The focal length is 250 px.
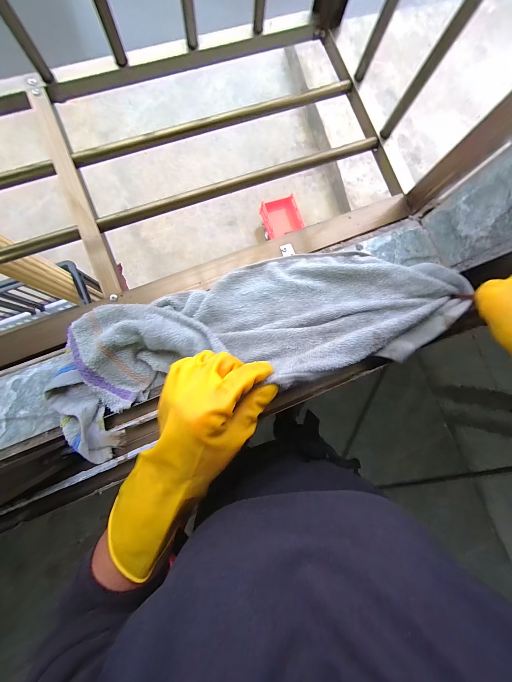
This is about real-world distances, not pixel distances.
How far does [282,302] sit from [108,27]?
44.8 cm

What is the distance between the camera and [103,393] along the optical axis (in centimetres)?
30.5

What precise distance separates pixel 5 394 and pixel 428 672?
46.3cm

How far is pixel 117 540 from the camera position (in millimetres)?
232

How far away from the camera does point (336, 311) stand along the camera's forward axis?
1.110 feet

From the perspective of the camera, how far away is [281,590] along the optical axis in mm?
162

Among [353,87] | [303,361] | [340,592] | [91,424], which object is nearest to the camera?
[340,592]

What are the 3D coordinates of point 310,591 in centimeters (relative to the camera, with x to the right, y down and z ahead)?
(3.5, 15.9, 16.0)

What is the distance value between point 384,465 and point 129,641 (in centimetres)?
148.0

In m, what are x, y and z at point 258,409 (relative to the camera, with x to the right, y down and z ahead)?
(0.002, 0.061, 0.224)

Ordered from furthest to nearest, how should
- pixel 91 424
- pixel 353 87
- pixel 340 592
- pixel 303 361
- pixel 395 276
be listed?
pixel 353 87, pixel 395 276, pixel 91 424, pixel 303 361, pixel 340 592

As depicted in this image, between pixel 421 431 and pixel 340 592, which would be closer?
pixel 340 592

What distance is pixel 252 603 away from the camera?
0.517 feet

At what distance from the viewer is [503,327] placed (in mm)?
214

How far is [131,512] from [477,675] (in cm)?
25.2

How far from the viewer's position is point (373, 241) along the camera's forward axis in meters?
0.40

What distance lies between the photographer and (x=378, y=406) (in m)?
1.36

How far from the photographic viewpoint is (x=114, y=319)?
329mm

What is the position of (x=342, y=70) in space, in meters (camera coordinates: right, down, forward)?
(0.149, -0.465, 0.434)

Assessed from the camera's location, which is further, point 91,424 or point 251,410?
point 91,424

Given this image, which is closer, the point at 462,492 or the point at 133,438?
the point at 133,438

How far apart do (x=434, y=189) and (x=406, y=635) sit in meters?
0.48

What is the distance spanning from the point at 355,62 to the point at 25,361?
0.69 metres
